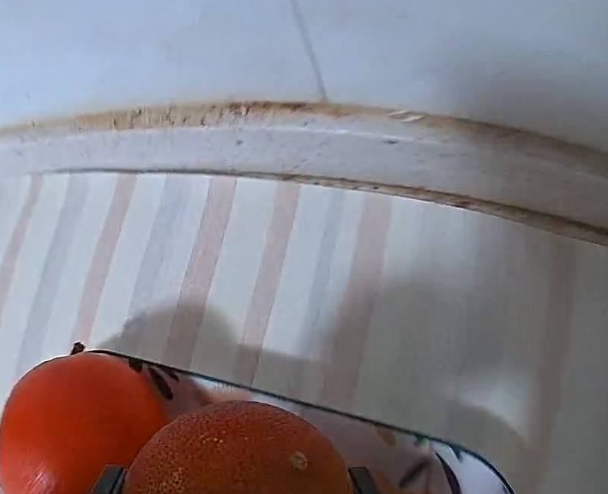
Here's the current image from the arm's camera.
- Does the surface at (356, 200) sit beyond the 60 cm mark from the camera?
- no
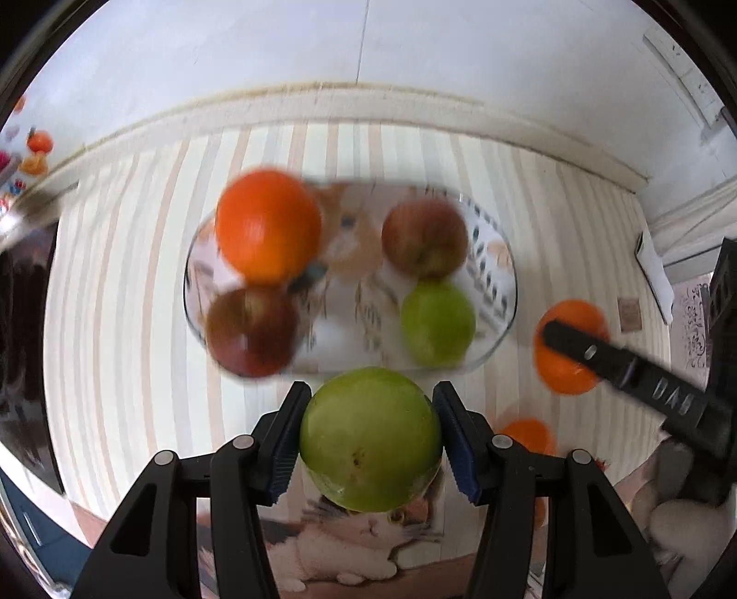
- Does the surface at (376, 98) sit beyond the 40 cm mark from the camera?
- no
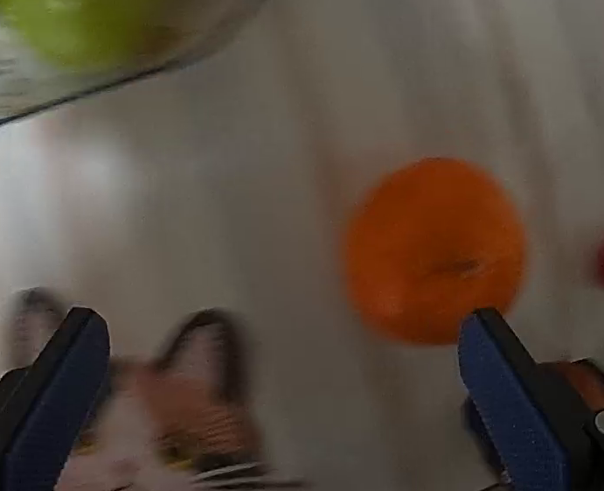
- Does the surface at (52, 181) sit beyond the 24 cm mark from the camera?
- no
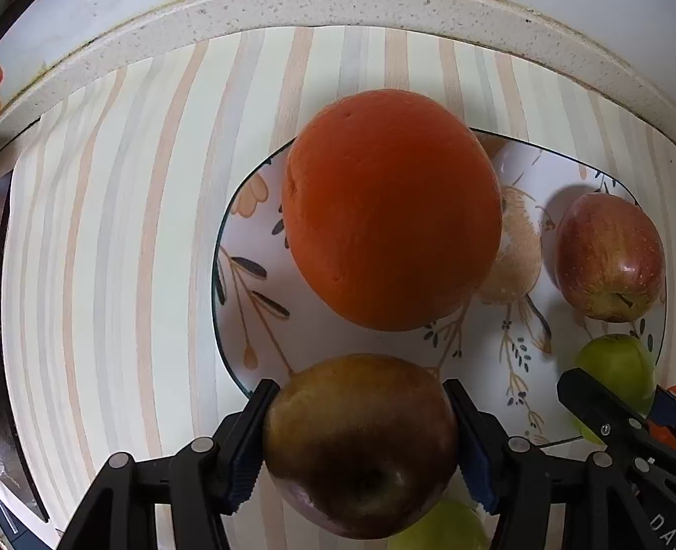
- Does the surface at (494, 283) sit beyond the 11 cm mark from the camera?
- yes
